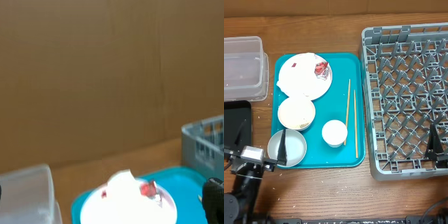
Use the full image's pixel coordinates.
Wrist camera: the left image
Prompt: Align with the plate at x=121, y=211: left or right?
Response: right

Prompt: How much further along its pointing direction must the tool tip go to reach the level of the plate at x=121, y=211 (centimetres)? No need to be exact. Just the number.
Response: 21

